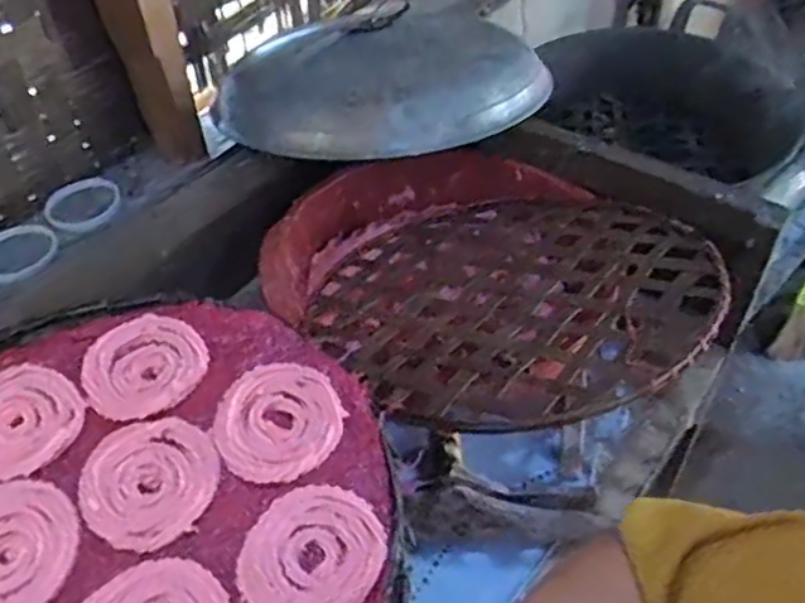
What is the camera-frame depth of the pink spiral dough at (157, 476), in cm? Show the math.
Edge pixels: (78, 482), (219, 482)
Real span across the view ≈ 8.6 cm
Apparent span = 219 - 78 = 141 px
Focal length ≈ 740 px
Depth = focal length * real span / apparent span = 740 * 8.6 / 141 = 45.1 cm
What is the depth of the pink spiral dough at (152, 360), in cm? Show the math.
Edge pixels: (84, 390), (204, 341)
Real span across the view ≈ 8.9 cm
Apparent span = sqrt((204 - 84)^2 + (390 - 341)^2) = 130 px
Depth = focal length * real span / apparent span = 740 * 8.9 / 130 = 50.7 cm
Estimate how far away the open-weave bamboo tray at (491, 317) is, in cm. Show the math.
Edge pixels: (302, 333), (724, 263)
Real span across the view ≈ 40.9 cm
Apparent span = sqrt((724 - 302)^2 + (333 - 263)^2) = 428 px
Depth = focal length * real span / apparent span = 740 * 40.9 / 428 = 70.7 cm
